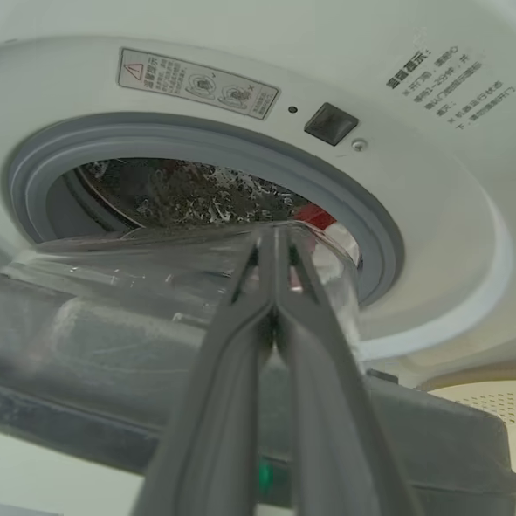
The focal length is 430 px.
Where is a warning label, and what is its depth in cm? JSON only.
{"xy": [156, 73], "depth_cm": 20.7}
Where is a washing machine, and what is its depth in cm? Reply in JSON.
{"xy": [409, 51], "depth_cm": 16.7}
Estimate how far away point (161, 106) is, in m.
0.225
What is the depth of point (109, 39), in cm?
19.3
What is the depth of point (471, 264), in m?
0.284
